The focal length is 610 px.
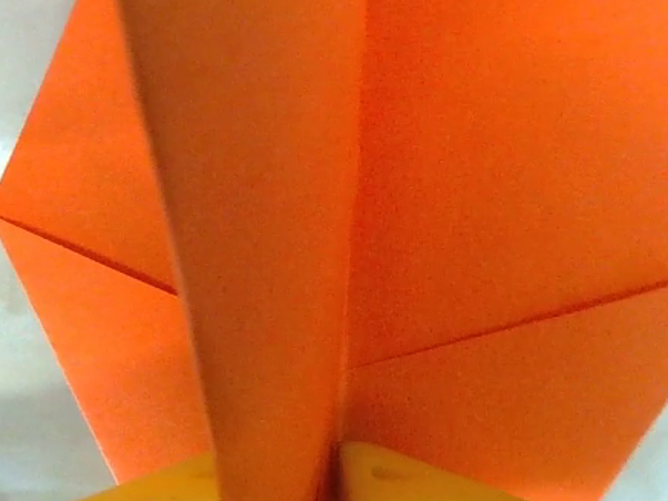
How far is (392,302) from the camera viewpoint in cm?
8.6

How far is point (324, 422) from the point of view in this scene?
0.256ft

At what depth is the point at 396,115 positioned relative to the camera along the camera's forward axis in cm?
8.2

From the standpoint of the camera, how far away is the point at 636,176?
84mm

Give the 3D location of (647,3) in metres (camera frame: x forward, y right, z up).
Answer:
(0.081, 0.041, 0.033)

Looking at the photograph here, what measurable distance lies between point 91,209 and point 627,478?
0.326 feet

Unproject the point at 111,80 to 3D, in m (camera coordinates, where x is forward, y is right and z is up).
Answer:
(0.076, -0.029, 0.022)

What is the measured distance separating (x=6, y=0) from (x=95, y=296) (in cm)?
4.0

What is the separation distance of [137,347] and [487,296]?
0.164 feet

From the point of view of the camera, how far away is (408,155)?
83 millimetres

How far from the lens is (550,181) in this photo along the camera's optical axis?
0.275 ft

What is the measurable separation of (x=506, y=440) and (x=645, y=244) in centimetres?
3.5

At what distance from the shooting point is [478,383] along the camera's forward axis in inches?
3.52

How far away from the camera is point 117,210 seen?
79 mm

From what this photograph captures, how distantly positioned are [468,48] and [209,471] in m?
0.065

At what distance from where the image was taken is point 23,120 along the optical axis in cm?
7.7

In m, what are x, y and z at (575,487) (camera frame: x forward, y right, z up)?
(0.099, 0.039, -0.038)
